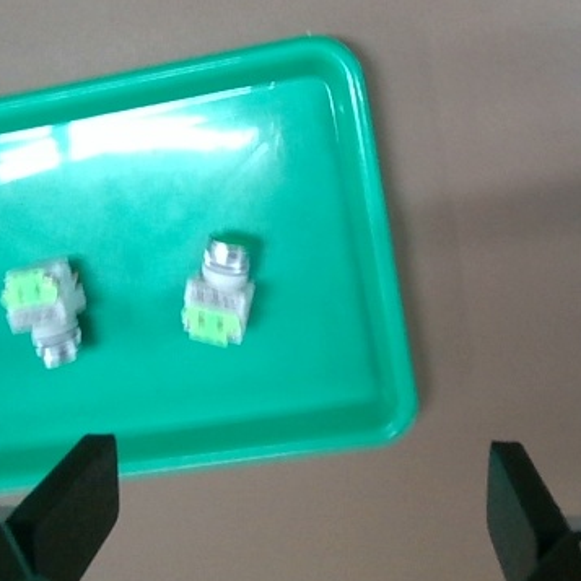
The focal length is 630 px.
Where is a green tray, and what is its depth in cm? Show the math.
Location: (113, 173)
Edges: (83, 82), (153, 471)
Size in pixels = sqrt((153 - 83)^2 + (471 - 82)^2) = 395 px
Real size: about 25.2 cm
Distance from the camera = focal length * real size / size in pixels = 630 * 25.2 / 395 = 40.2 cm
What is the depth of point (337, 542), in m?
0.449
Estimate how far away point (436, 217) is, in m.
0.393
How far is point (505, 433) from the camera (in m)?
0.424
